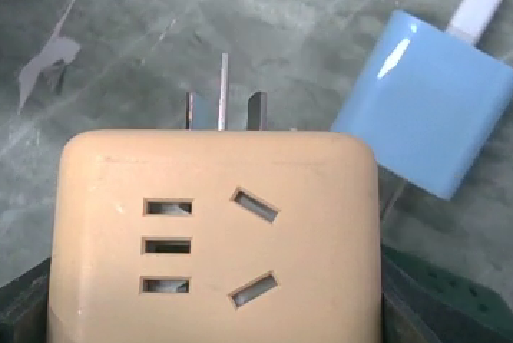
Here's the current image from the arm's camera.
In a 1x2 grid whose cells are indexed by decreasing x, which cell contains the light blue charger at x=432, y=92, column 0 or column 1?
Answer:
column 0
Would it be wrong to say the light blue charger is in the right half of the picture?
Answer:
no
